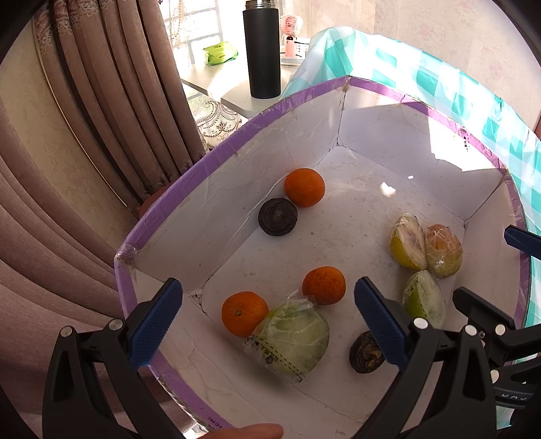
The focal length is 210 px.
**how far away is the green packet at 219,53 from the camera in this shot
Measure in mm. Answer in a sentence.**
Looking through the camera, the green packet at 219,53 is about 601mm away.

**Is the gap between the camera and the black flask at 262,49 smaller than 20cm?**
nope

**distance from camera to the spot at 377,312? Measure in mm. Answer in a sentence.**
From the viewpoint of this photo, the spot at 377,312 is 78mm away.

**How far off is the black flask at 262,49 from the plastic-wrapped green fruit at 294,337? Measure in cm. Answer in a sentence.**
Between the plastic-wrapped green fruit at 294,337 and the black flask at 262,49, the distance is 42.8cm.

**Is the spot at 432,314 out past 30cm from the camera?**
nope

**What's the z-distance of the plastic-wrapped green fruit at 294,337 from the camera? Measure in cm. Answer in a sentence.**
In this image, the depth of the plastic-wrapped green fruit at 294,337 is roughly 13.6cm.

